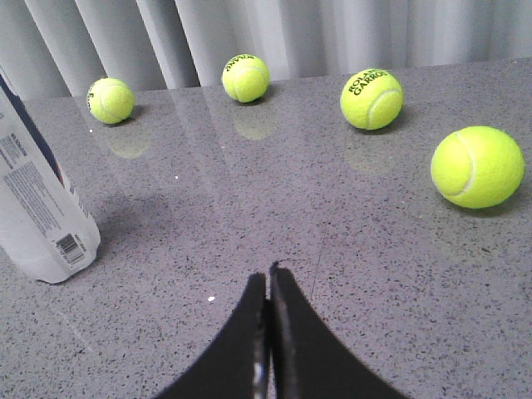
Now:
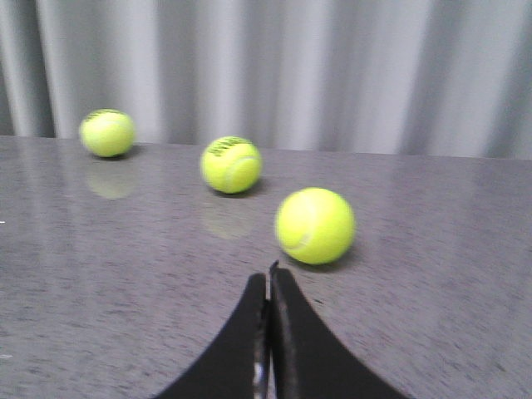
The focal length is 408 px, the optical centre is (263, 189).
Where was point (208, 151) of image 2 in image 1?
[346, 89]
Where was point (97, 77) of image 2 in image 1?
[227, 20]
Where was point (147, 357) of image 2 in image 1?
[321, 301]
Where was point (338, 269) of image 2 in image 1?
[505, 212]
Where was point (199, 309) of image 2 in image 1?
[360, 257]
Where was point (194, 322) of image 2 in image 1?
[357, 270]
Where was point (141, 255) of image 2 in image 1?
[298, 204]
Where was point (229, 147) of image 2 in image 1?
[368, 83]
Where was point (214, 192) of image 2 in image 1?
[356, 130]
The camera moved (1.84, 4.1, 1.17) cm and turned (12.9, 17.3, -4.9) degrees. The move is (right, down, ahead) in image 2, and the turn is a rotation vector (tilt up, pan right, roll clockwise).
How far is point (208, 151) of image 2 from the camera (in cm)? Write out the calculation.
Match in image 1: (346, 89)
Lens distortion: small
Without the rotation = (346, 89) rotated by (-12.9, -17.3, 4.9) degrees = (225, 186)
Shift in y = 186 - 151 = 35 px
Pixels from centre = 186 - 189 = -3 px
Depth = (focal length * move down - pixels from centre * move ahead) / shift = (408 * 4.1 - (-3) * 1.17) / 35 = (1672.8 - (-3.51)) / 35 = 1676.31 / 35 = 47.9 cm
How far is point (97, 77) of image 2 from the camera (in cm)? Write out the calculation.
Match in image 1: (227, 20)
Lens distortion: small
Without the rotation = (227, 20) rotated by (-12.9, -17.3, 4.9) degrees = (113, 105)
Shift in y = 105 - 77 = 28 px
Pixels from centre = 105 - 189 = -84 px
Depth = (focal length * move down - pixels from centre * move ahead) / shift = (408 * 4.1 - (-84) * 1.17) / 28 = (1672.8 - (-98.28)) / 28 = 1771.08 / 28 = 63.3 cm
